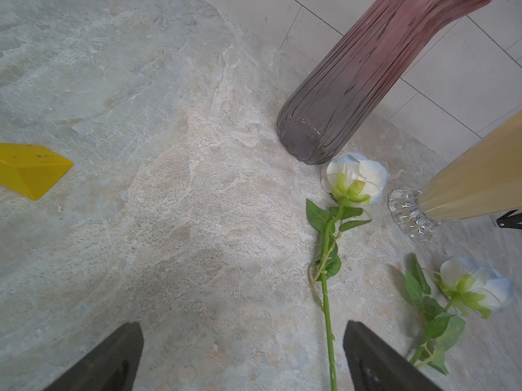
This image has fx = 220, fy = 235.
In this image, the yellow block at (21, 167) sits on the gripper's left.
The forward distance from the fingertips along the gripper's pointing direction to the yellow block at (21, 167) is 0.07 m.
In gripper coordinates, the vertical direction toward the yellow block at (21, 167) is up.
